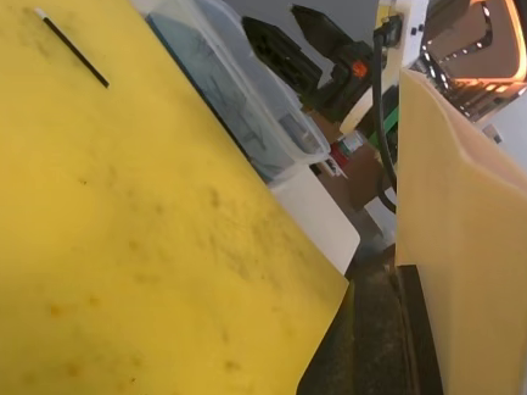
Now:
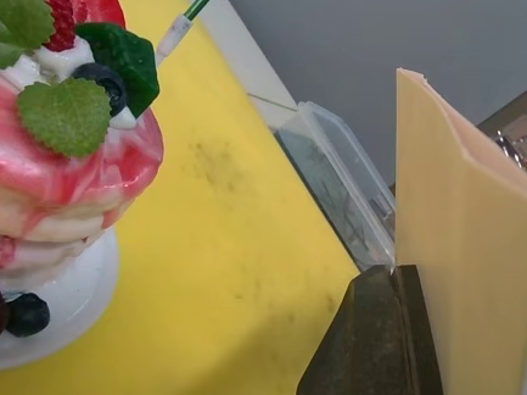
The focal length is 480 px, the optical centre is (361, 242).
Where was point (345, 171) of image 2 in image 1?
[231, 60]
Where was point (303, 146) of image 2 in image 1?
[185, 37]
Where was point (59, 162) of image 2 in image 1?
out of view
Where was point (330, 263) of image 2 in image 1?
[216, 159]
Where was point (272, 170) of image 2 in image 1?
[140, 55]
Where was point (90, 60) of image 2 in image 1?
out of view
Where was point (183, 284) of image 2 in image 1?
out of view
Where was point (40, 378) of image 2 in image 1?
out of view
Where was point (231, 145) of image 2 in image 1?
[79, 19]
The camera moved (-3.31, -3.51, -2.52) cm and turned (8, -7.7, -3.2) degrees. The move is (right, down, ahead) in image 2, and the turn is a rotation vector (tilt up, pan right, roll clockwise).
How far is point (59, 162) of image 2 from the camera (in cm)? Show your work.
Same point in image 1: out of view, so can't triangulate
Depth by eye ~ 12.7 cm
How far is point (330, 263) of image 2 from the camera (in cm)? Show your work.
Same point in image 1: (216, 159)
Lens distortion: small
With the camera's turn undone = (216, 159) rotated by (-8, 7.7, 3.2) degrees = (288, 223)
Shift in x = 288 - 330 = -42 px
Pixels from centre = 288 - 361 = -73 px
Depth = (focal length * move right - pixels from centre * move ahead) / shift = (480 * (-3.31) - (-73) * (-2.52)) / (-42) = (-1588.8 - 183.96) / (-42) = -1772.76 / (-42) = 42.2 cm
